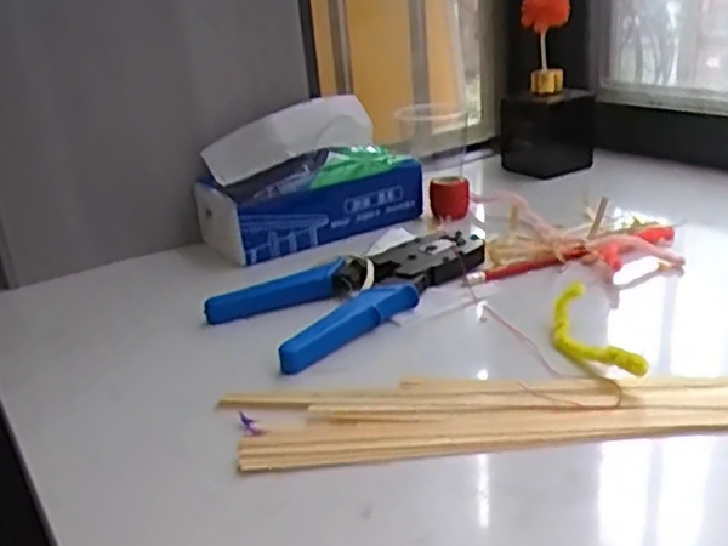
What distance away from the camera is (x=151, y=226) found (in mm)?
687

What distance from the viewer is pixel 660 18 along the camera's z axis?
88.6 cm

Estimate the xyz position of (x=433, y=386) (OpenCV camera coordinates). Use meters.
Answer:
(0.037, 0.060, 0.402)

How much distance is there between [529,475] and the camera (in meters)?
0.890

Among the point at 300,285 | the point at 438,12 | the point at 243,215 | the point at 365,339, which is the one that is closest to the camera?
the point at 365,339

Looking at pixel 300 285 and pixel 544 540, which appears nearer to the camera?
pixel 300 285

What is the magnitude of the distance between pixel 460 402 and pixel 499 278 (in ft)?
0.533

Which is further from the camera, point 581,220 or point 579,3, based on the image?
point 579,3

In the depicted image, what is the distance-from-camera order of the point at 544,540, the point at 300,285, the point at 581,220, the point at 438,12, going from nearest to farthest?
the point at 300,285 → the point at 581,220 → the point at 544,540 → the point at 438,12

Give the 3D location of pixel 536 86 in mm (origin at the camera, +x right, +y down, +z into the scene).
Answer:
(173, -187, 758)

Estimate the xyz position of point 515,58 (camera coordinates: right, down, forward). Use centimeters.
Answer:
(17.6, -24.9, 88.0)

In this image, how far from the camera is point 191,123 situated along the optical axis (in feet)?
2.109

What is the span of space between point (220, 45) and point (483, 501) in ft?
1.931

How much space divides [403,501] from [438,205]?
0.368m

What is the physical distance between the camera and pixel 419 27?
3.093 feet

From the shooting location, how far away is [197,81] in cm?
61.9

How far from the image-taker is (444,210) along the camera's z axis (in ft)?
2.153

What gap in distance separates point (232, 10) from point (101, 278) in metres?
0.244

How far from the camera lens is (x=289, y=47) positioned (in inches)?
26.58

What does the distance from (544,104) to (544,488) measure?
1.465ft

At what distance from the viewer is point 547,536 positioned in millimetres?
903

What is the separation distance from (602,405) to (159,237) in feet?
1.523
